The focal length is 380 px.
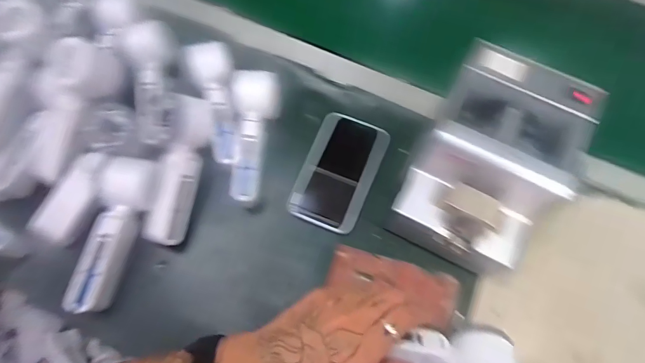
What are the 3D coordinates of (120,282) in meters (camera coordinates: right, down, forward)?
(-0.222, 0.111, 0.423)

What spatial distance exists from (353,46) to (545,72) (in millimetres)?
1141

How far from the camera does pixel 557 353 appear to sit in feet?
1.348

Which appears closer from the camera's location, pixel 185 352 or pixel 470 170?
pixel 185 352

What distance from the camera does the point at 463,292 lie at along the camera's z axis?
432mm

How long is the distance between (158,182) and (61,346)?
468 mm

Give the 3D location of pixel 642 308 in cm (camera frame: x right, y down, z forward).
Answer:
(34.8, 13.8, 41.9)

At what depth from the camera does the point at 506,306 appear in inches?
16.99

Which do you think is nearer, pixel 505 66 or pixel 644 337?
pixel 505 66

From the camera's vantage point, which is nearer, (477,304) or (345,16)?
(477,304)

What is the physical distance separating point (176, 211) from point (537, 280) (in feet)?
1.345

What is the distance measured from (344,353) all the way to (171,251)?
0.809 ft

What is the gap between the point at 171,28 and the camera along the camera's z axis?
0.509 metres

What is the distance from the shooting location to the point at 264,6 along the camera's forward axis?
121.7 centimetres

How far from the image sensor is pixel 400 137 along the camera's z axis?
0.484 metres

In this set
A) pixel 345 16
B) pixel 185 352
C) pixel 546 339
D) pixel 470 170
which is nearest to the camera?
pixel 185 352

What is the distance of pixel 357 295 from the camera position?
1.093ft

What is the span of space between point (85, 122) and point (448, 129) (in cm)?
38.4

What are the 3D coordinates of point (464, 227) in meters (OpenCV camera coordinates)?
(0.138, 0.045, 0.374)

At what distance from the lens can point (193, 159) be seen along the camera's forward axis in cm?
43.4

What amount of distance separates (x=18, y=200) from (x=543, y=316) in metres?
0.630

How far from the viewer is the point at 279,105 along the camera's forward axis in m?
0.479

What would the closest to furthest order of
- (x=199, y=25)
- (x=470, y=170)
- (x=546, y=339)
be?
(x=470, y=170), (x=546, y=339), (x=199, y=25)
